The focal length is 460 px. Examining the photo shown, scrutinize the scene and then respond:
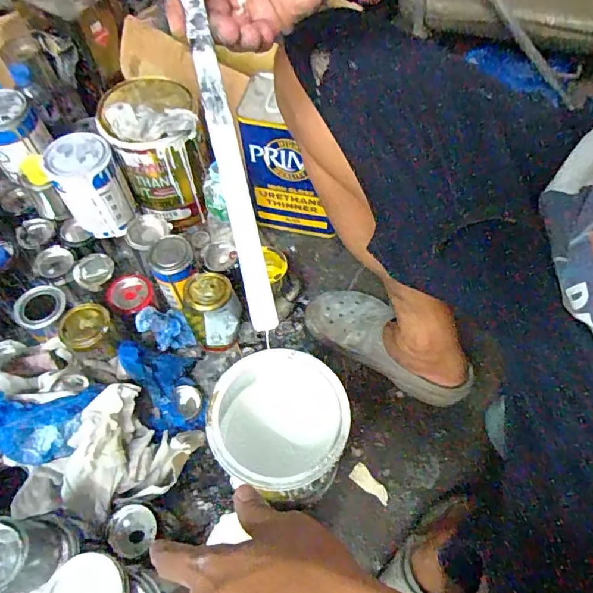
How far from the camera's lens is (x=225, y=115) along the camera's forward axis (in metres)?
0.33

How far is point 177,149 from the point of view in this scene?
2.524 feet

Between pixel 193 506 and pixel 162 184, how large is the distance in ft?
1.75

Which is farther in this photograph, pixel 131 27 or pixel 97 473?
pixel 131 27

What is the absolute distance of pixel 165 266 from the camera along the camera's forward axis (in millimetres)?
719

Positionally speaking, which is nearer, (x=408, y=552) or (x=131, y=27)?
(x=408, y=552)

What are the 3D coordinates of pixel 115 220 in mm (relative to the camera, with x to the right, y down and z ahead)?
(-306, -126, 797)

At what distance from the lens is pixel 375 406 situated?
0.73 m

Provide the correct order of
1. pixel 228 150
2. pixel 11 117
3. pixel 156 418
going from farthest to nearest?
pixel 11 117
pixel 156 418
pixel 228 150

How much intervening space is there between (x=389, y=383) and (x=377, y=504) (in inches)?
7.44

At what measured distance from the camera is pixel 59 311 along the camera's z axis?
2.227 feet

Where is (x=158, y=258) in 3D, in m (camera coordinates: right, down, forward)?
(-0.212, -0.057, 0.718)

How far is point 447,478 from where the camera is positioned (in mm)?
664

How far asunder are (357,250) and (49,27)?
714mm

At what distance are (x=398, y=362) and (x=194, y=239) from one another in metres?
0.45

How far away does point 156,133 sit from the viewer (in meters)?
0.73

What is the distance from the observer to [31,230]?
33.60 inches

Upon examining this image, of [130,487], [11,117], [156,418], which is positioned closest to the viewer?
[130,487]

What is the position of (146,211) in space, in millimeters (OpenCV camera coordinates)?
(-277, -154, 868)

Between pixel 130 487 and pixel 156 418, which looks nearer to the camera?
pixel 130 487

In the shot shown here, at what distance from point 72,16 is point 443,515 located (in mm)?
1012

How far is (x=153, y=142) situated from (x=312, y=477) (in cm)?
56.0

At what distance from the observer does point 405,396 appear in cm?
73.6
